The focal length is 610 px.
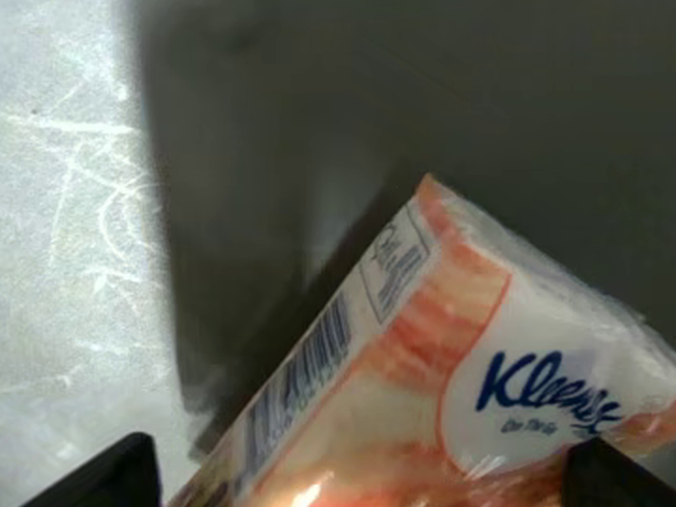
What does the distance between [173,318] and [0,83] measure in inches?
1.57

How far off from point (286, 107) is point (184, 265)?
0.093 feet

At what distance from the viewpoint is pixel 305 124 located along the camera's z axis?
82 millimetres

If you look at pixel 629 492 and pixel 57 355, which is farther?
pixel 57 355

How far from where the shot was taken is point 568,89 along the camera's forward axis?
0.08 metres

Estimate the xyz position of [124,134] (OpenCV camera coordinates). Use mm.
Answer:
(-28, -16, 82)

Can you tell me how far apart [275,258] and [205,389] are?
0.03m

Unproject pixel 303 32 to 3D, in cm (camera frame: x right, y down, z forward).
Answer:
(-0.4, -2.8, 7.6)

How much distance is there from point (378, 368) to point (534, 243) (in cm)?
3.3

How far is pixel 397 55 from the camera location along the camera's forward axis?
0.08 metres

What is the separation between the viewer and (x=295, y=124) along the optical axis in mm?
82

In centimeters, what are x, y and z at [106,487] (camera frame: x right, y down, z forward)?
(-3.0, 3.0, 7.9)

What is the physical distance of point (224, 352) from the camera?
0.322ft

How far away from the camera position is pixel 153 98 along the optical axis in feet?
0.26

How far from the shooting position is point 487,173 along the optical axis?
3.33 inches

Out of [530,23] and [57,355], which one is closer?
[530,23]

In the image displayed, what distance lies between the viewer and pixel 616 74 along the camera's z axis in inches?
3.08

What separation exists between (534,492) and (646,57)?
6.1cm

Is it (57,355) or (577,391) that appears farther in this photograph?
(57,355)

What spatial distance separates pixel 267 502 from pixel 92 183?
4.9 centimetres

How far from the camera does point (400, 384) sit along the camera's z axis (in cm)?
7.4
